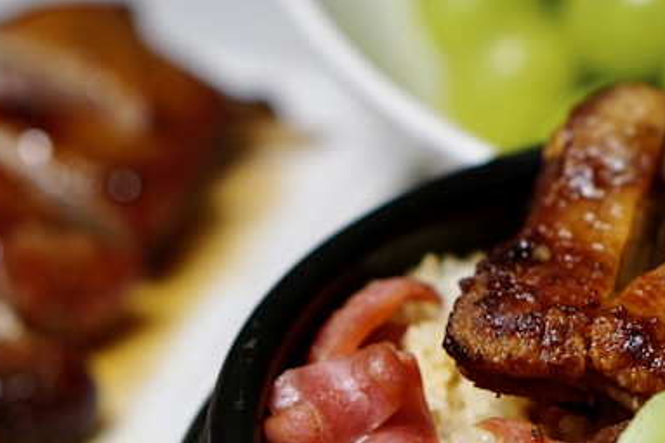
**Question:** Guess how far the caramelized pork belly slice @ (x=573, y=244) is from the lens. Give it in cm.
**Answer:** It's about 30.3 cm away.

